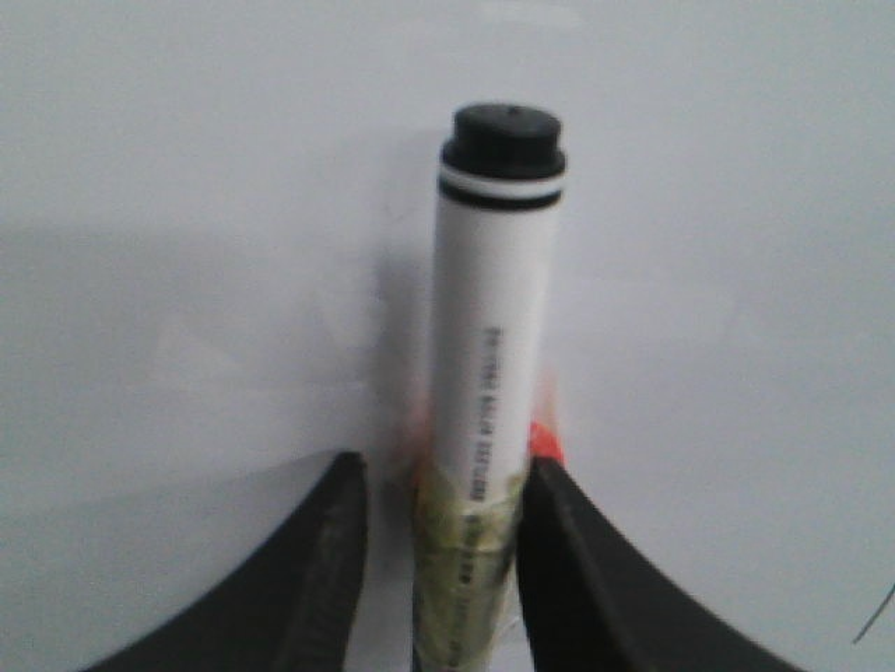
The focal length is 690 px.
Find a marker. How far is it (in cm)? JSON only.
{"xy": [501, 168], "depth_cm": 7.8}
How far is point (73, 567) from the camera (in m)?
0.12
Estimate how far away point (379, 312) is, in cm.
10.3
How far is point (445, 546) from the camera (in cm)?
10.5
